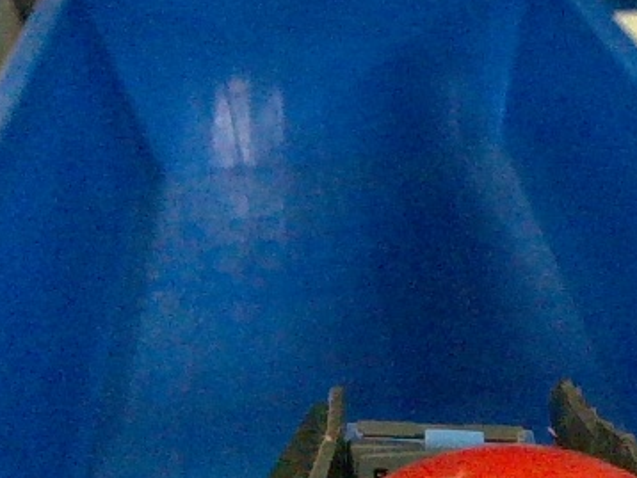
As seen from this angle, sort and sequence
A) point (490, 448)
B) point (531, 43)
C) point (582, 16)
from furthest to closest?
1. point (531, 43)
2. point (582, 16)
3. point (490, 448)

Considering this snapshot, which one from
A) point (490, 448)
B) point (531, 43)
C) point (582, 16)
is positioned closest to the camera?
point (490, 448)

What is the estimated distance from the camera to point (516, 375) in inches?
17.23

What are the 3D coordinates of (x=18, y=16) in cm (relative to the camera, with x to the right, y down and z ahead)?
(-37.8, -28.2, 95.2)

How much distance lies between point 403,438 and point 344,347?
1.261ft

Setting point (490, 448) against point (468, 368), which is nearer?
point (490, 448)

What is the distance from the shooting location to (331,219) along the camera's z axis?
0.571 meters

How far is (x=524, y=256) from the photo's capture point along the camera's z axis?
517 millimetres

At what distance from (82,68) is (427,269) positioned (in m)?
0.279

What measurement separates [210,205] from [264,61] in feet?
0.406

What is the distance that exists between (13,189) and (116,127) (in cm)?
19.1

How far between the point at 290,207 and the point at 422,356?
0.614 feet

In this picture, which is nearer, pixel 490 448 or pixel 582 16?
pixel 490 448

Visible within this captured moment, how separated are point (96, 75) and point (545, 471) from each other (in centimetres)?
52.5

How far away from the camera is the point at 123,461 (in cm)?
42.3

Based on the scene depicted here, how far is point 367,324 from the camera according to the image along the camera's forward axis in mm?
486

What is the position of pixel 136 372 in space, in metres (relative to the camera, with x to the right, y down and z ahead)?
(-0.118, 0.087, 0.474)

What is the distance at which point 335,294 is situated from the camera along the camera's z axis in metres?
0.510

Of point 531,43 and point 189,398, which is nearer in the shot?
point 189,398

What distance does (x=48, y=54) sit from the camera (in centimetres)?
46.2

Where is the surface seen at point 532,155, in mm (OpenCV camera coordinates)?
(163, -64, 537)

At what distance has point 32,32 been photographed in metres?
0.472

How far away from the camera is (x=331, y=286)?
1.696 ft
